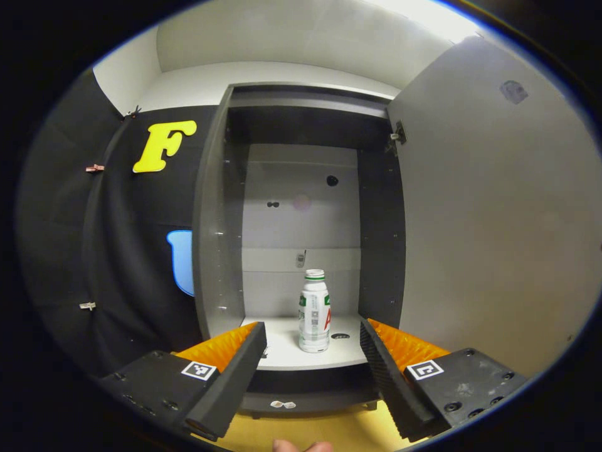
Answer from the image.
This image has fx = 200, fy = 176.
Prompt: how far apart the dark cabinet at (213, 251) and the white bottle at (314, 311)
I need it in centimeters.
Response: 22.7 cm

Prompt: If you measured from the camera, would the point at (316, 122) or the white bottle at (314, 311) be closer?
Response: The white bottle at (314, 311)

Prompt: Give the 3D distance separating the point at (316, 122) and the point at (183, 194). I need it in centimeters.
Response: 58.0 cm

Prompt: i need the depth for the point at (236, 164)
I need it in centimeters.
Response: 45.1 cm

